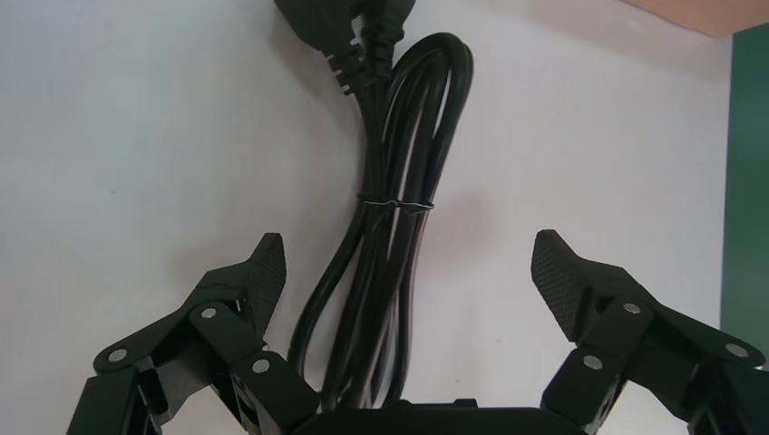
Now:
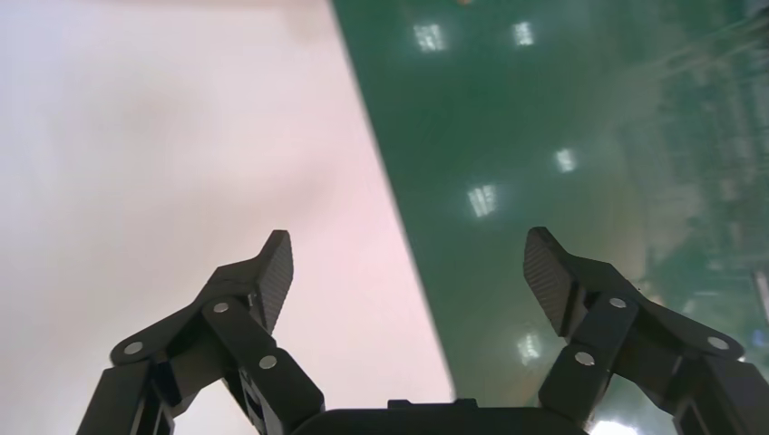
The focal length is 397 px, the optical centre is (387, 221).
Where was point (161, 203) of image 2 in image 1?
[513, 251]
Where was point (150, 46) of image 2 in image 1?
[554, 58]
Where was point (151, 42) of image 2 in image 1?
[557, 53]
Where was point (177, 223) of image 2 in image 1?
[519, 280]
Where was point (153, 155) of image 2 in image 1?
[522, 190]
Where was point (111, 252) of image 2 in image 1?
[456, 297]
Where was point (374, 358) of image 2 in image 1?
out of view
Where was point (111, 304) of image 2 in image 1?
[438, 361]
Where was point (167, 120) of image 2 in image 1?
[545, 151]
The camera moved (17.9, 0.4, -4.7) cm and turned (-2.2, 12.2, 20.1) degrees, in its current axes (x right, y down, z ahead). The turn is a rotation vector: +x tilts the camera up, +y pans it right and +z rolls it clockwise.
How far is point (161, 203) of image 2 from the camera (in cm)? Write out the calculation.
Same point in image 1: (513, 251)
Lens distortion: small
With the camera's turn undone = (513, 251) rotated by (2.2, -12.2, -20.1) degrees = (426, 206)
Disparity in x = 426 - 161 = 265 px
Pixels from centre = 426 - 387 = 39 px
Depth = (focal length * move right - pixels from centre * move ahead) / disparity = (397 * 17.9 - 39 * (-4.7)) / 265 = (7106.3 - (-183.3)) / 265 = 7289.6 / 265 = 27.5 cm
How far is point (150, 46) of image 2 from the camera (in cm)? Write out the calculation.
Same point in image 1: (554, 58)
Lens distortion: small
With the camera's turn undone = (554, 58) rotated by (2.2, -12.2, -20.1) degrees = (400, 16)
Disparity in x = 400 - 150 = 250 px
Pixels from centre = 400 - 387 = 13 px
Depth = (focal length * move right - pixels from centre * move ahead) / disparity = (397 * 17.9 - 13 * (-4.7)) / 250 = (7106.3 - (-61.1)) / 250 = 7167.4 / 250 = 28.7 cm
